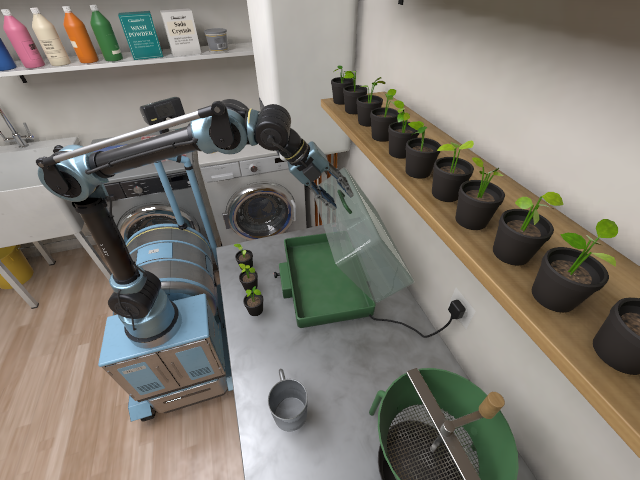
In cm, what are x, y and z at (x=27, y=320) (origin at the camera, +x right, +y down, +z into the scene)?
(-185.5, 51.0, 205.8)

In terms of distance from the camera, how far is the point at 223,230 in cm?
214.2

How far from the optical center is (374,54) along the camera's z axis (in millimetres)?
967

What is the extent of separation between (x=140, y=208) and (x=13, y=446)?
4.155 ft

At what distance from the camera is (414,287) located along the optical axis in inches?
41.01

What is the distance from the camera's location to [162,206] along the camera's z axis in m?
1.85

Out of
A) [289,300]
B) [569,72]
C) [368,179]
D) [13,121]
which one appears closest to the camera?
[569,72]

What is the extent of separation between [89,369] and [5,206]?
3.150ft

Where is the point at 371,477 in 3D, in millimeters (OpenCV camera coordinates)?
(110, 509, 695)

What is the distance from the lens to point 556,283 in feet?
1.14

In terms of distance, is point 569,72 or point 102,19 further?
point 102,19

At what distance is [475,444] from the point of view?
0.60m

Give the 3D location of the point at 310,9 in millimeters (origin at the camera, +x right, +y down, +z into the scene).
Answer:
(-28, -678, 954)

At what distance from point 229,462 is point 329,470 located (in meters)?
1.02

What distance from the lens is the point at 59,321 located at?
204.9 cm

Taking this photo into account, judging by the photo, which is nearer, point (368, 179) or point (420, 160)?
point (420, 160)

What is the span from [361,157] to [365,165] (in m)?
0.04

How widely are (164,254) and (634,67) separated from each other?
5.203 ft

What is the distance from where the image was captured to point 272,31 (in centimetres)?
96.1

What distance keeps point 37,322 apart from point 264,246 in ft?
6.01

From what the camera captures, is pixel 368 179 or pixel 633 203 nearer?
pixel 633 203

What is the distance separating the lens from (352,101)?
796mm

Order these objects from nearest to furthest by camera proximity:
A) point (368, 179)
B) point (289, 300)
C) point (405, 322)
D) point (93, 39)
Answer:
point (405, 322) < point (289, 300) < point (368, 179) < point (93, 39)
